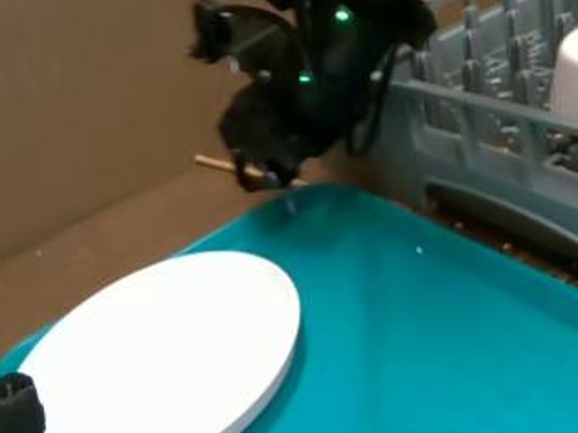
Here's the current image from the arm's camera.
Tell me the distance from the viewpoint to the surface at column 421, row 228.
413 millimeters
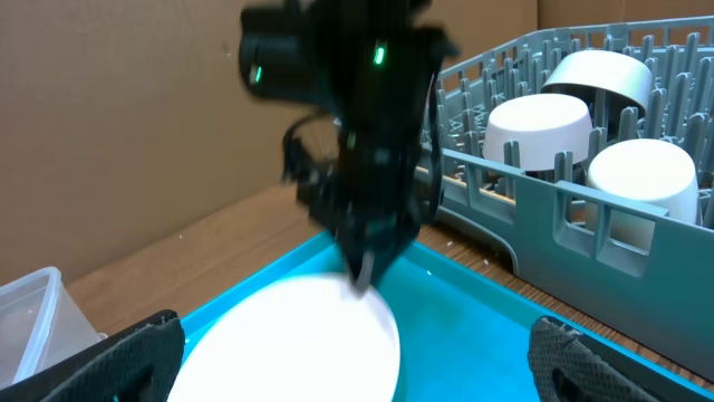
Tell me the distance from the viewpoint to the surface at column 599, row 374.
69 millimeters
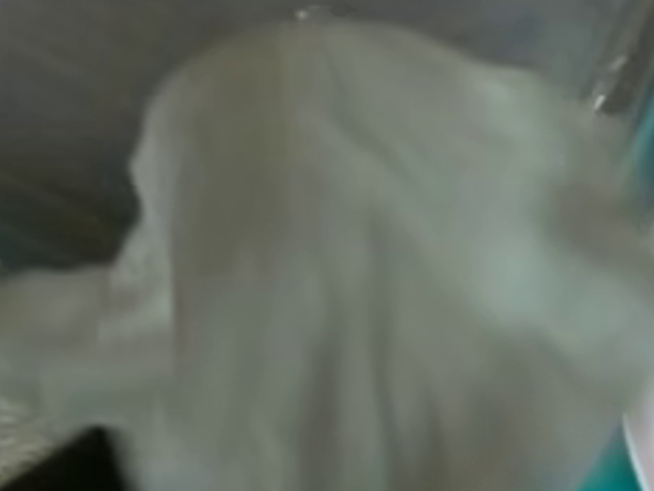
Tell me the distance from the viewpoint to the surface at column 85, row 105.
280 millimeters
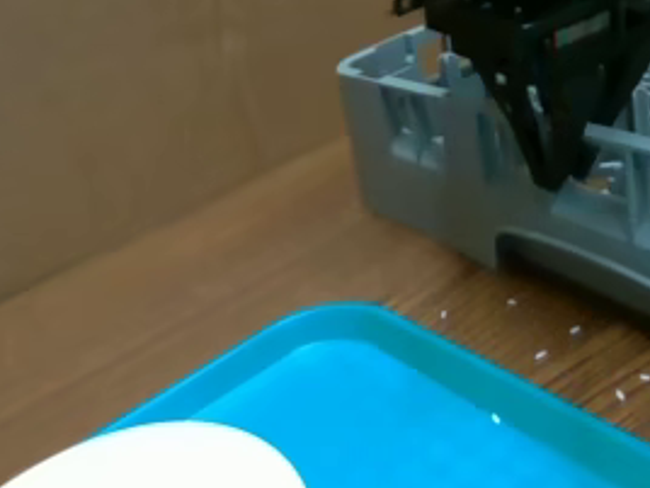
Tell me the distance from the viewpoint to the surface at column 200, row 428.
381 millimeters
